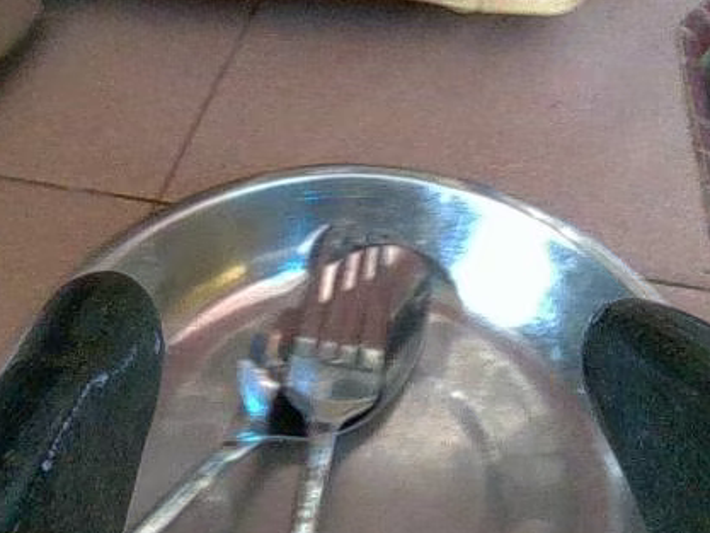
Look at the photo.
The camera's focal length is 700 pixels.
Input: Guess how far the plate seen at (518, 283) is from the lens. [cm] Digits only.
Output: 19.6
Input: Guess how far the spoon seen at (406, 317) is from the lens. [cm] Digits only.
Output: 18.9
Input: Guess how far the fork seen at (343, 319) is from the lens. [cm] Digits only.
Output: 18.3
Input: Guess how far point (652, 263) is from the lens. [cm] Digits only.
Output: 22.4
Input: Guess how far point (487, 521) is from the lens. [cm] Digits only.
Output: 16.8
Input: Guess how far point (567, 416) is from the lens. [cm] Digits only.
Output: 18.7
